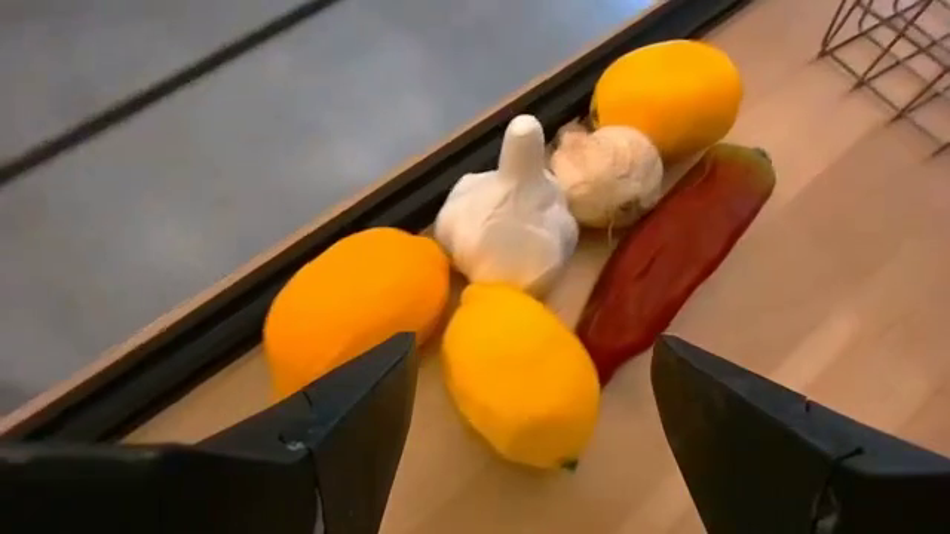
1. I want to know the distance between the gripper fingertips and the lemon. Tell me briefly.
The distance from the fingertips to the lemon is 4.6 cm.
